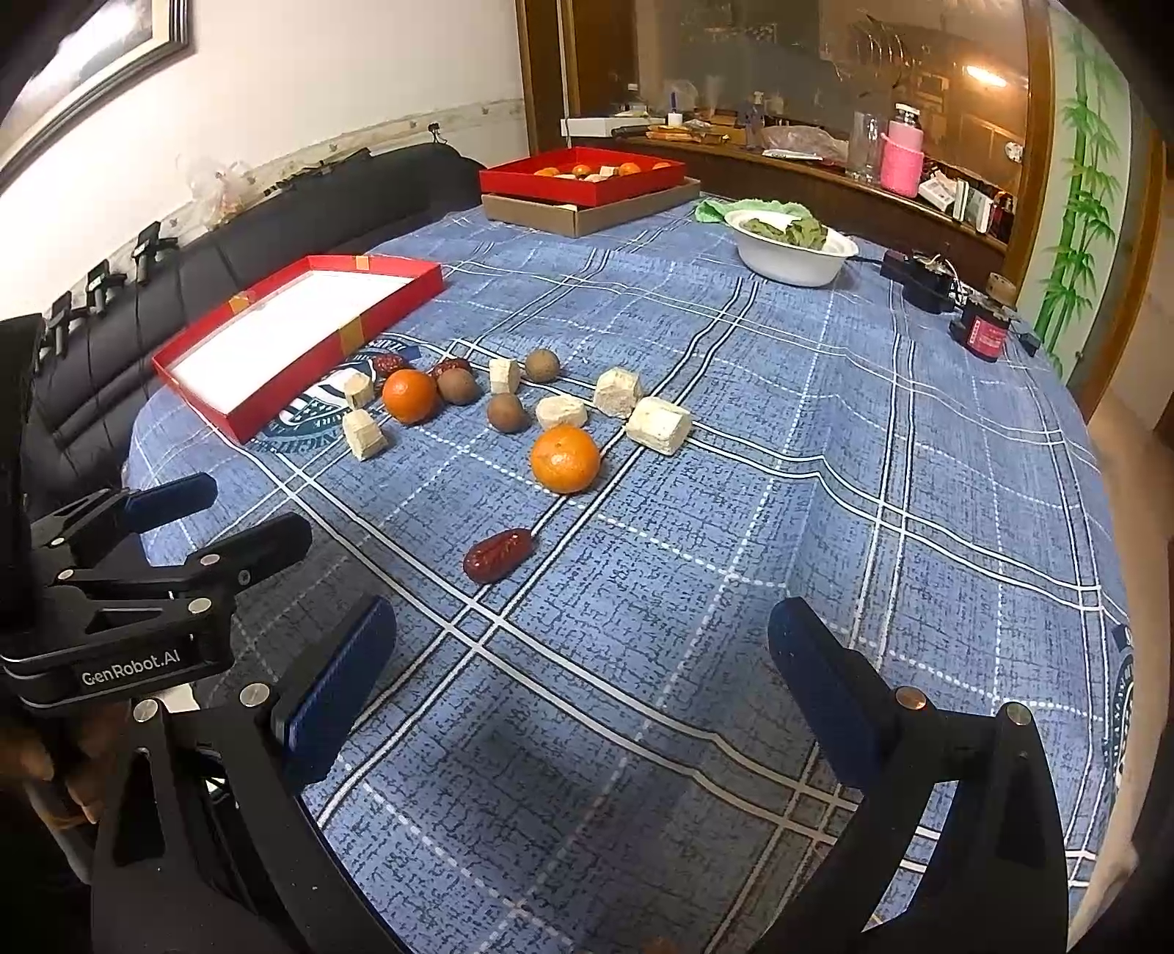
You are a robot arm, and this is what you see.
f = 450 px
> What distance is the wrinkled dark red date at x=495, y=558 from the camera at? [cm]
Maybe 18.7 cm.
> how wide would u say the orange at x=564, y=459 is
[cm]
My estimate is 3.2 cm.
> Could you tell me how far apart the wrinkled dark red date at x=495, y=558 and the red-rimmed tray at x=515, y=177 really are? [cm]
approx 59.3 cm
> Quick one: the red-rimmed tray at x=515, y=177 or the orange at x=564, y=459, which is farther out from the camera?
The red-rimmed tray is more distant.
